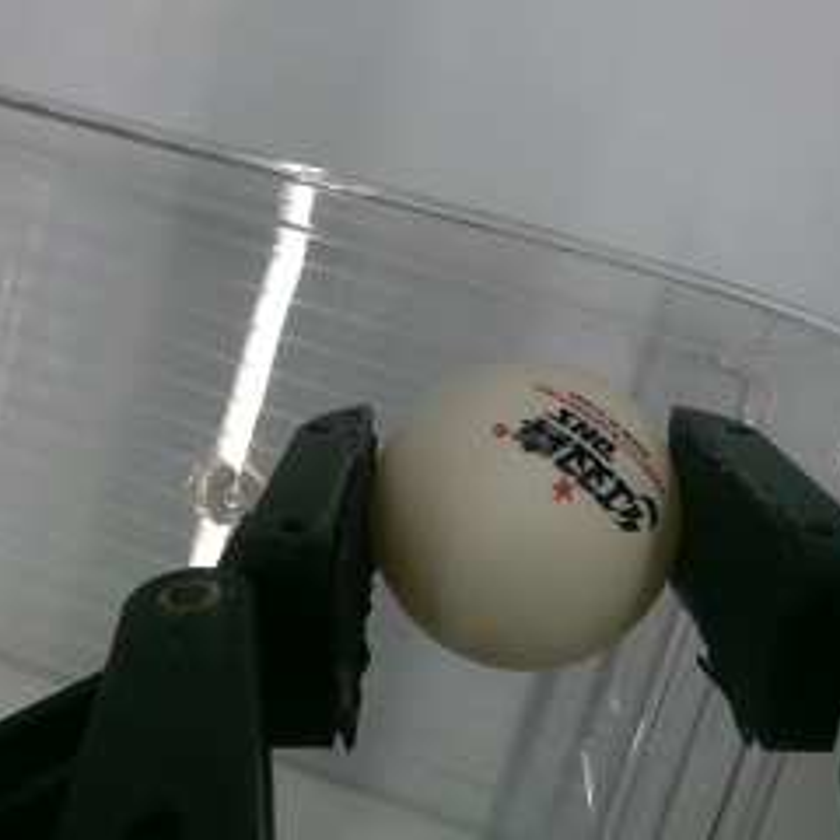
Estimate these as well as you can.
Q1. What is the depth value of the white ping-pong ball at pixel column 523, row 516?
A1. approximately 7.2 centimetres

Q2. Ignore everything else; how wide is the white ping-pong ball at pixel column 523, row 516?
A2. approximately 3.3 centimetres

